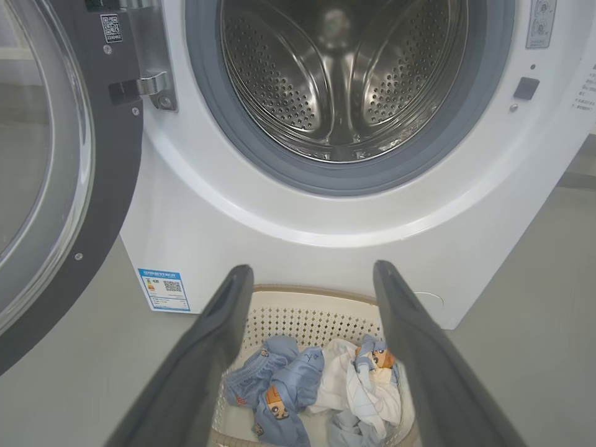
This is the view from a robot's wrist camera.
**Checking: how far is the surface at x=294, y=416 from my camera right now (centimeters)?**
about 41.9 centimeters

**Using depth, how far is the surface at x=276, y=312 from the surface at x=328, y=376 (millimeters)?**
about 128 millimeters

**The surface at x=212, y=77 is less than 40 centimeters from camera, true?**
yes

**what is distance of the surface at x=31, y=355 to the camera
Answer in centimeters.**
about 52.0 centimeters

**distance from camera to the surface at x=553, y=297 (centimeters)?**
about 69.9 centimeters

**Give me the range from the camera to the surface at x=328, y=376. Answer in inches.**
about 18.3 inches

